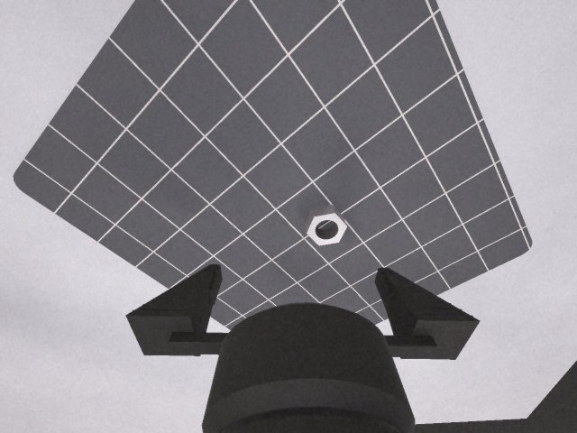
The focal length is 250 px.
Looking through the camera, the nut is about 190mm away.
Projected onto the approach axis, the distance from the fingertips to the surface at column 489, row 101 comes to 40mm.
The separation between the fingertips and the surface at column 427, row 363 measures 244mm.
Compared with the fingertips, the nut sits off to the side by 23mm right.
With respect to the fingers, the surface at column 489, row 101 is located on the right.
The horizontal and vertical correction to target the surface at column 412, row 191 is 83mm right and 43mm up.
